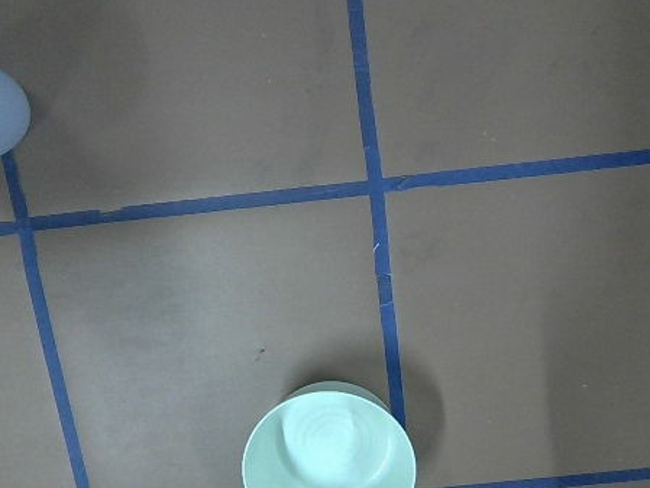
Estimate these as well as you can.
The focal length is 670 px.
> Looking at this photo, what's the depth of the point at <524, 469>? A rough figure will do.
I'd estimate 49 cm.
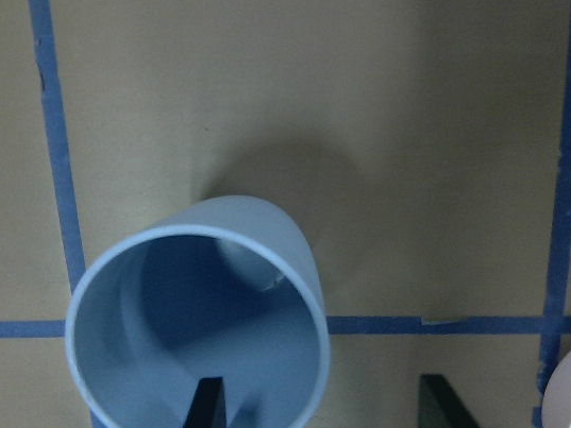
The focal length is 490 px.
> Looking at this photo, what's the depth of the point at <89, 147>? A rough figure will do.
I'd estimate 24 cm.
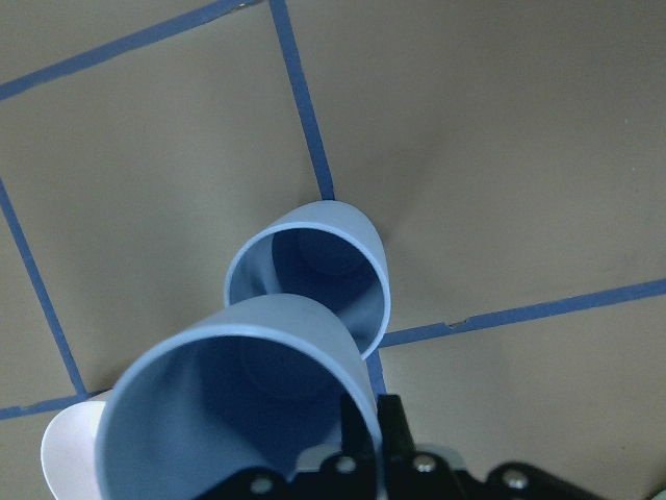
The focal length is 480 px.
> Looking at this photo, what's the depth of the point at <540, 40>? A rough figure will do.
I'd estimate 28 cm.
